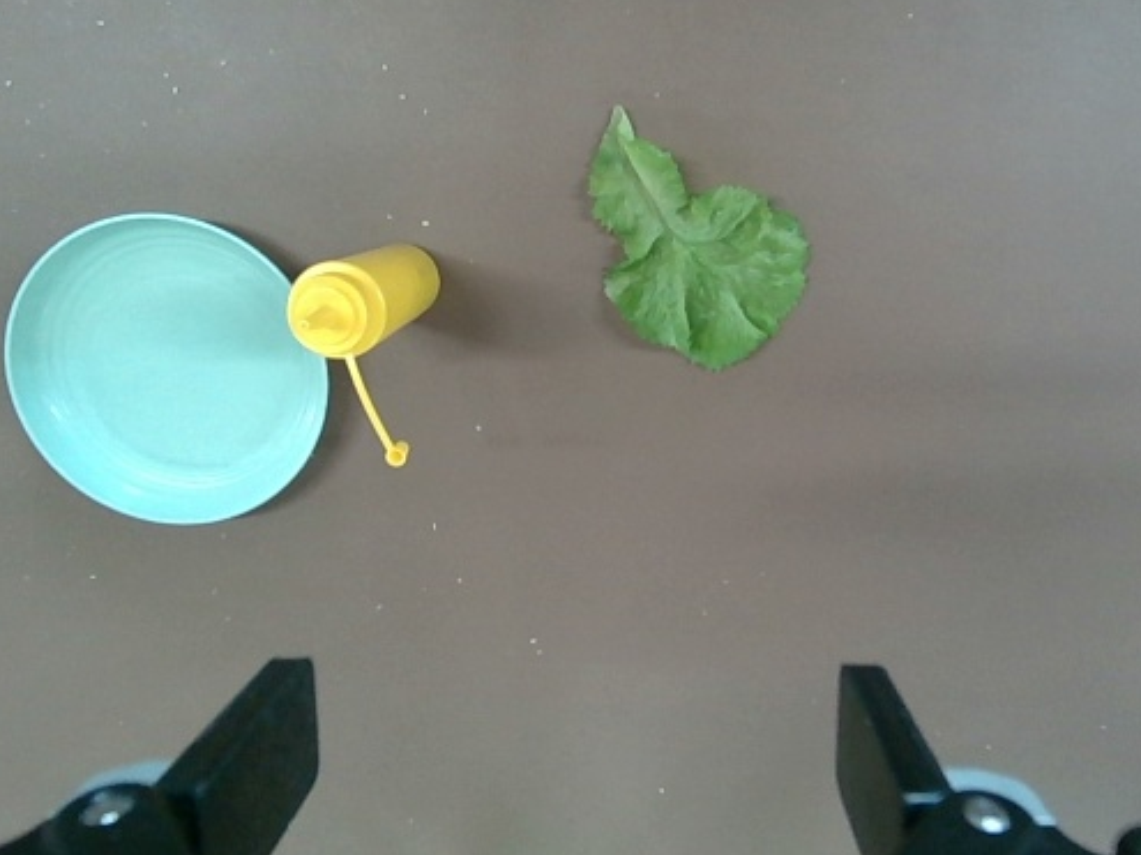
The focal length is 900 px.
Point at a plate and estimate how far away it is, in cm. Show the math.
Location: (164, 386)
Opposite edges: (97, 221), (228, 517)
Apparent span = √((228 − 97)² + (517 − 221)²) = 324 px
Physical span ≈ 19.8 cm
Depth = focal length × physical span ÷ apparent span = 900 × 19.8 ÷ 324 = 55.0 cm
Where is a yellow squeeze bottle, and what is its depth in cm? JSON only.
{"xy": [349, 300], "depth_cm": 41.8}
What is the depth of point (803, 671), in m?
0.63
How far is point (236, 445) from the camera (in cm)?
57.8
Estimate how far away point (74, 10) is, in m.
0.53
